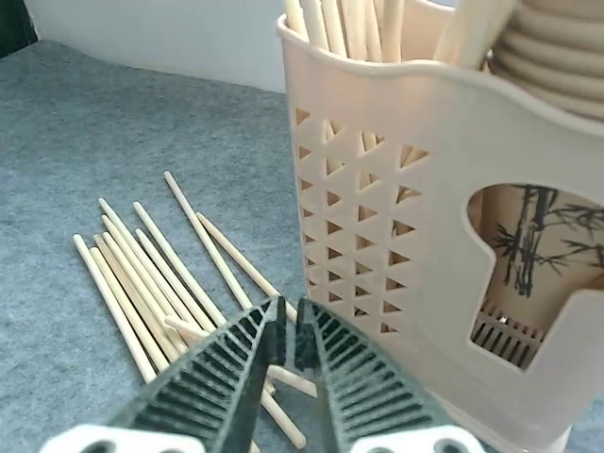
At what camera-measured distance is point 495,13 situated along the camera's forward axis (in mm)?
99

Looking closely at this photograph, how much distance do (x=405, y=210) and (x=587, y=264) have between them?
56 millimetres

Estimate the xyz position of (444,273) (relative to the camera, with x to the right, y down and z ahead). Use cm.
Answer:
(4.7, 1.7, 15.4)

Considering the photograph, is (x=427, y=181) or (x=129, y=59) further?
(x=129, y=59)

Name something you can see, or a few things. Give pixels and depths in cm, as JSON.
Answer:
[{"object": "basket", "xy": [396, 189], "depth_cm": 14.8}]

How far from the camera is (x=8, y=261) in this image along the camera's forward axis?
283 mm

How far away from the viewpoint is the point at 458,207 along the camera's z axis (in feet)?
0.438

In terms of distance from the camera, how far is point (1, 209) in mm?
327

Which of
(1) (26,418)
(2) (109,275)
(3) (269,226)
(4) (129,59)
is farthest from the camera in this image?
(4) (129,59)

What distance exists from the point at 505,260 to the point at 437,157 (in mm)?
43

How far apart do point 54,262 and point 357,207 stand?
22.2 centimetres

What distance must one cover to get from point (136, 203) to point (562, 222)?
289mm

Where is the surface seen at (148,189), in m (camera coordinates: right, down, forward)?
(-0.133, -0.031, 0.346)

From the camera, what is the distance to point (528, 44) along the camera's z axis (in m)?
0.099

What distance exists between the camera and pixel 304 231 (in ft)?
0.659

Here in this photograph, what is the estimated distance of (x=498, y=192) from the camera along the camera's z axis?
12.9cm

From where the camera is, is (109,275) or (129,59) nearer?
(109,275)

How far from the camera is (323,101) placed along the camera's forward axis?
147 millimetres
